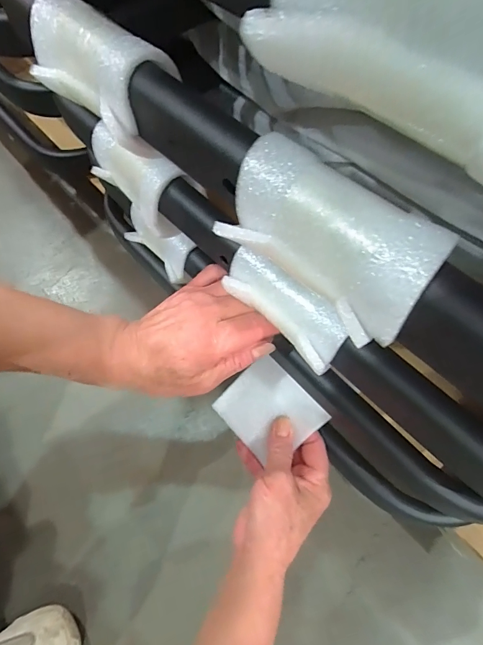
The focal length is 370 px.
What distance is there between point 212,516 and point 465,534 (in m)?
0.271

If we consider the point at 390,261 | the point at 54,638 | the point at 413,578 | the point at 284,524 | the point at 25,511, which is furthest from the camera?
the point at 25,511

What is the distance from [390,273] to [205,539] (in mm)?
437

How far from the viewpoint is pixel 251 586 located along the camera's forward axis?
25.2 centimetres

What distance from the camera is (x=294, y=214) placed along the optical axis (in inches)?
5.33

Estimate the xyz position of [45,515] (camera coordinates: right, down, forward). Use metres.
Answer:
(-0.238, 0.234, 0.453)

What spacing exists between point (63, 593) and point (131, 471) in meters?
0.140

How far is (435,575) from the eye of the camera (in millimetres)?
410

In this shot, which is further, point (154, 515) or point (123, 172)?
point (154, 515)

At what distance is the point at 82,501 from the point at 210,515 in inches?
6.23

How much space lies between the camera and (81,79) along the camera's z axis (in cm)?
18.9

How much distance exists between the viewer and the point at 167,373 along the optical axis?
0.801 feet

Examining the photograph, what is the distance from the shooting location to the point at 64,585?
0.421 m

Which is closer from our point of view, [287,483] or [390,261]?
[390,261]

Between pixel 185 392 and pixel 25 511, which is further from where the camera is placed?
pixel 25 511

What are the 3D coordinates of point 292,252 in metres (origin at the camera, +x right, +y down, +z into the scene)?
(0.020, -0.027, 0.146)

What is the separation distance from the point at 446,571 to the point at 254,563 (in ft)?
0.930

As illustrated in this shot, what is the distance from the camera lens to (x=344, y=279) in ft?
0.437

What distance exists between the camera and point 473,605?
39.9 centimetres

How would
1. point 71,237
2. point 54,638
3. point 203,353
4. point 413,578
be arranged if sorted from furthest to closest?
point 71,237 → point 413,578 → point 54,638 → point 203,353

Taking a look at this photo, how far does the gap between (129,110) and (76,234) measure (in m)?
0.534

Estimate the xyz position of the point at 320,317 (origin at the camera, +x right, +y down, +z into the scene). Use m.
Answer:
(0.042, -0.003, 0.200)

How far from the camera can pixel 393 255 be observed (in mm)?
118
